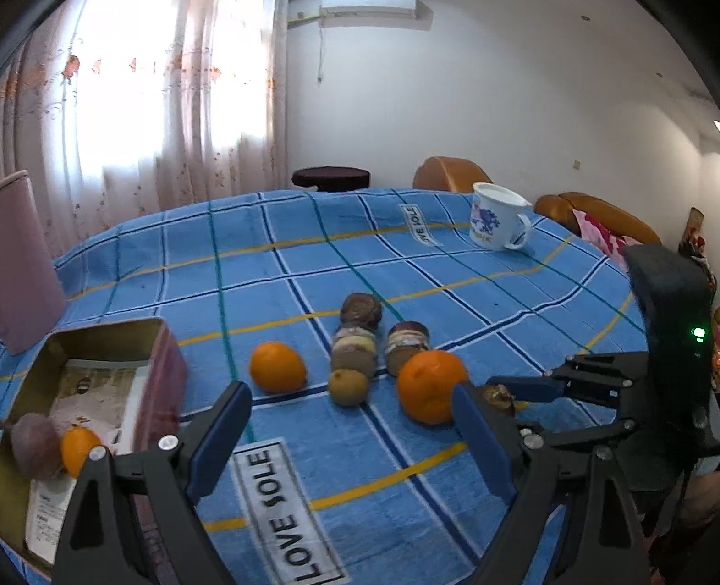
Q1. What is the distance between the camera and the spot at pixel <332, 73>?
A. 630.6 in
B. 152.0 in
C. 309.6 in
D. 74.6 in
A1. D

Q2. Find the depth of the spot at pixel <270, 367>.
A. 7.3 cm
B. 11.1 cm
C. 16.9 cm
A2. C

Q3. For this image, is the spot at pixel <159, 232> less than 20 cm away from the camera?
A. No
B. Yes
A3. A

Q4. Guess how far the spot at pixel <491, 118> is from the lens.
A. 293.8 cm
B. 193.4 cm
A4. B

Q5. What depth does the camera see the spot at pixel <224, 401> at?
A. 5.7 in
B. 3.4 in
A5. B

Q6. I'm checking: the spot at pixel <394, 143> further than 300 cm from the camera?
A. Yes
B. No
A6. B

